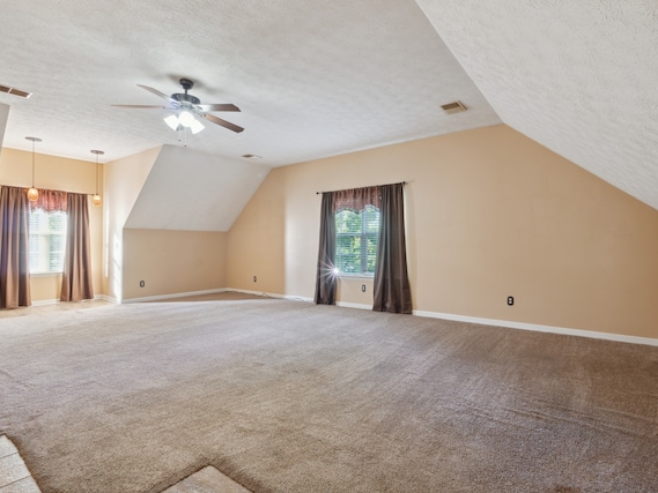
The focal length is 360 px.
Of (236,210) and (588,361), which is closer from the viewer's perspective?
(588,361)

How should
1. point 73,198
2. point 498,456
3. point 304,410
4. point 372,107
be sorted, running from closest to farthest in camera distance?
point 498,456
point 304,410
point 372,107
point 73,198

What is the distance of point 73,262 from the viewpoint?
7.01 metres

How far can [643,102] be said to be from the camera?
1851 millimetres

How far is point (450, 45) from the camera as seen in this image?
2693 millimetres

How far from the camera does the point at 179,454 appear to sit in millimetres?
2023

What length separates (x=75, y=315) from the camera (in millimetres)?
5745

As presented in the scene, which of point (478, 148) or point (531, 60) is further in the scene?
point (478, 148)

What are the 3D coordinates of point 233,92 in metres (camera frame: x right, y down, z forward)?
(-1.03, -1.65, 3.88)

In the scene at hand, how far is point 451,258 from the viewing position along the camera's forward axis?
5335 millimetres

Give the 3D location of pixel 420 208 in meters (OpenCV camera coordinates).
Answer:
(1.44, -0.60, 5.63)

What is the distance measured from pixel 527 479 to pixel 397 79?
10.9 feet

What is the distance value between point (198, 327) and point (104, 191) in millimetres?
4274

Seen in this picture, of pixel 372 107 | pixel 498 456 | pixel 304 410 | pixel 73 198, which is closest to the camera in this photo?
pixel 498 456

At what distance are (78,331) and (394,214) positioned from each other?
15.5 ft

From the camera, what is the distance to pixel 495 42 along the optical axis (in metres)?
2.32

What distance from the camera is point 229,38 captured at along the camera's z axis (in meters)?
2.85

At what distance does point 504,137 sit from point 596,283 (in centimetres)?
218

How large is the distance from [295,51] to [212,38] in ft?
2.17

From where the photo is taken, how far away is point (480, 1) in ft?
6.38

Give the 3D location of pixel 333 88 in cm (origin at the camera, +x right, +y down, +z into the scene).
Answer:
(5, -165, 375)

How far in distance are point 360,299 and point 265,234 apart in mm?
2715

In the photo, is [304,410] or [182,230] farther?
[182,230]
